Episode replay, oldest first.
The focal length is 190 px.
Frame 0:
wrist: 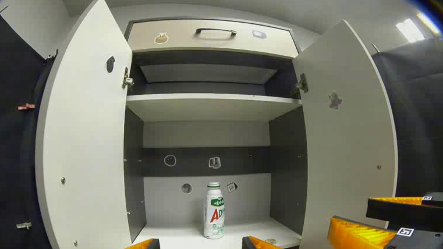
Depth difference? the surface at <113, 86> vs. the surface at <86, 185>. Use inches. About 5.1 in.
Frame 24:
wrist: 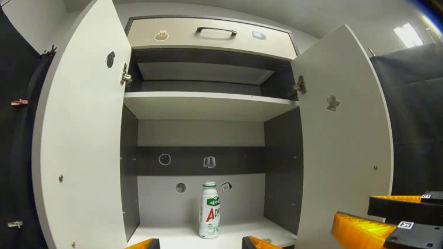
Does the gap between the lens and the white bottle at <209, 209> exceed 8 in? Yes.
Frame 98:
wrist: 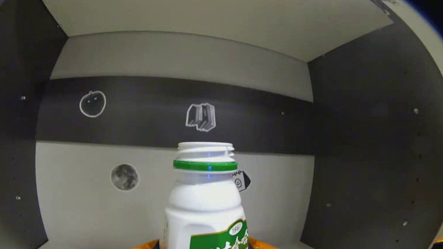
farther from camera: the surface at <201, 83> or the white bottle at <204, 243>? The surface at <201, 83>.
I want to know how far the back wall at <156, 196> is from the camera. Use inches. About 9.1 in.
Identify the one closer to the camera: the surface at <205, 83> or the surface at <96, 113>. The surface at <96, 113>.
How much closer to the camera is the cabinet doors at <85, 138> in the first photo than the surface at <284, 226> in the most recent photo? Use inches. 2.3 in.
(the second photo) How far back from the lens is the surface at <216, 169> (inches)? About 26.5 in.
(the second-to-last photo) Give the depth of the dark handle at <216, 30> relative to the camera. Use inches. About 20.1 in.
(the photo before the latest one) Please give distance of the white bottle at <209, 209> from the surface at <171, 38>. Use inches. About 22.5 in.
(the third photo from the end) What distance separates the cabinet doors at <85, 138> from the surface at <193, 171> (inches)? About 18.8 in.
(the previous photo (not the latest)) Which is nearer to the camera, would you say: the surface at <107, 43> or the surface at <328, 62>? The surface at <107, 43>.
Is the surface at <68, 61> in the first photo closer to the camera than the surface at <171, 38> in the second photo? Yes.
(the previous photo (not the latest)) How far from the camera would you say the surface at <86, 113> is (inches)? About 8.9 in.
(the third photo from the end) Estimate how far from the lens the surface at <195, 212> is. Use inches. About 24.4 in.
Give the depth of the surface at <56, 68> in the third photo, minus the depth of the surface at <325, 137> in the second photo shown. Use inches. -7.0 in.
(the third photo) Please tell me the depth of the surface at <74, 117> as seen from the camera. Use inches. About 8.4 in.
